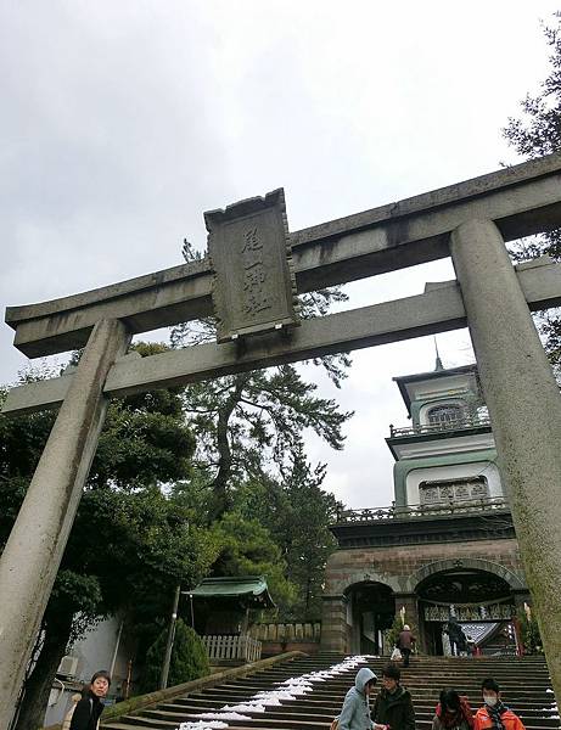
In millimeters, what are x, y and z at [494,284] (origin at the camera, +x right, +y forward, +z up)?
(1792, 4207, 677)

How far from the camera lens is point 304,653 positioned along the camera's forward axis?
15.6 m

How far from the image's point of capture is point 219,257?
547 centimetres

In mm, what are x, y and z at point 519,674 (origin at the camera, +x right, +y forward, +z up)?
(4737, 9984, -6151)

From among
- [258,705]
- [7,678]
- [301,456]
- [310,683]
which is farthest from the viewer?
[301,456]

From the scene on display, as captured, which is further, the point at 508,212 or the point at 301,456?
the point at 301,456

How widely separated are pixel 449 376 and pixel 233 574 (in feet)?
44.9

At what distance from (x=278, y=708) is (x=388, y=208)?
7.51 metres

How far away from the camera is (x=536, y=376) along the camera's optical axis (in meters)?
3.62

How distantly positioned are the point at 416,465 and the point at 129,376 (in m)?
18.5

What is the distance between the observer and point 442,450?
2195 cm

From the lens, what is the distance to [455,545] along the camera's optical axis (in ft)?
56.6

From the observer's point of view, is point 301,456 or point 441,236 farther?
point 301,456

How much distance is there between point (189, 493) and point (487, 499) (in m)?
10.9

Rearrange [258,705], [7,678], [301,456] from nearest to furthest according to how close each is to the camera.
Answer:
[7,678]
[258,705]
[301,456]

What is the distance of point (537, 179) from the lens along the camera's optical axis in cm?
463

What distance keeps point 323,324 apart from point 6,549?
341cm

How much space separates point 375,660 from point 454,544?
5608 millimetres

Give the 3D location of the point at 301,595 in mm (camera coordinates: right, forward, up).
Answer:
(1304, 31688, -14536)

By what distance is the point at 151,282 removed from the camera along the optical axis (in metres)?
5.92

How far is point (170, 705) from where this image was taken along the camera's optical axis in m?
8.50

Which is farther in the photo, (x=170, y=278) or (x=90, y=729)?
(x=170, y=278)

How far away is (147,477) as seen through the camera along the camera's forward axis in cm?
1093
